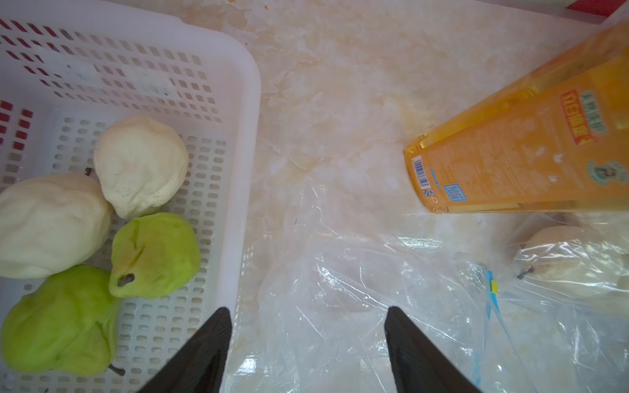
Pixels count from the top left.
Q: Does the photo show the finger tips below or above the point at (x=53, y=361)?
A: Above
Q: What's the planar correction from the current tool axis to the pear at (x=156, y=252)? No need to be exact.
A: 0.12 meters left, 0.03 meters down
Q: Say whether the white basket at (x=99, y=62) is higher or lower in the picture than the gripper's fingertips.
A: Higher
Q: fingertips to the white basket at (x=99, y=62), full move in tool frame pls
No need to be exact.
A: 0.17 meters left, 0.10 meters up, 0.15 meters forward
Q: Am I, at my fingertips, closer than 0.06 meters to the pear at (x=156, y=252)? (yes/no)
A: No
